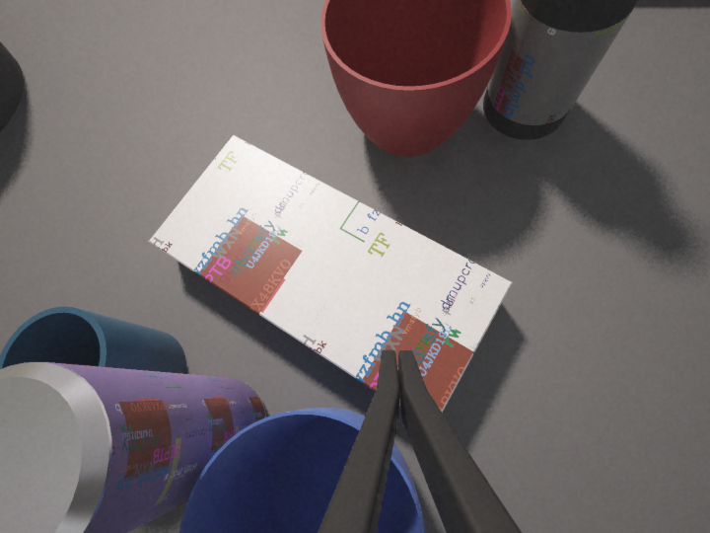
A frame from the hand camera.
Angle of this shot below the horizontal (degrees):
71
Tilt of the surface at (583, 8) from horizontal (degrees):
88
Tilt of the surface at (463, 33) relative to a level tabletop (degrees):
80
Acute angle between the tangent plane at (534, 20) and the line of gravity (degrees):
1
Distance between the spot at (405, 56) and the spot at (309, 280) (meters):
0.170
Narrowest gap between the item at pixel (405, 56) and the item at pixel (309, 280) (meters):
0.040
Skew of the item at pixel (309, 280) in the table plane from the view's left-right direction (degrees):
32
